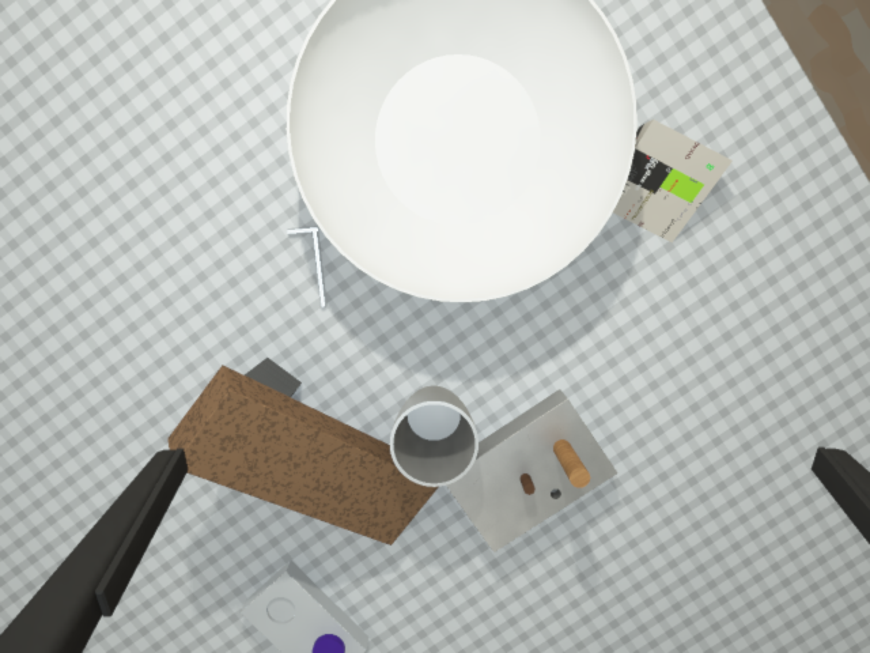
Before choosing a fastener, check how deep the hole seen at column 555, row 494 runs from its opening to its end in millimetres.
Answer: 13 mm
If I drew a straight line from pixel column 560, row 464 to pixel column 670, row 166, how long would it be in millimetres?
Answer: 233 mm
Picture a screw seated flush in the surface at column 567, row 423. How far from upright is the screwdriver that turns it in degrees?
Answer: 0 degrees
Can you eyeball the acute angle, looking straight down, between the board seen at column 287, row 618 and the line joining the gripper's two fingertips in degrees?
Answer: 48 degrees
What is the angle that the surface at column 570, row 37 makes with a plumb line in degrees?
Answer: 37 degrees
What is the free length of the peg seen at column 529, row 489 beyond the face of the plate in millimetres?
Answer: 21 mm
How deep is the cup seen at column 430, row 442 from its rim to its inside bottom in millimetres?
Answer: 73 mm
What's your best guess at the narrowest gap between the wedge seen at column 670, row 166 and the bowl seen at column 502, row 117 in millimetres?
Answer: 33 mm
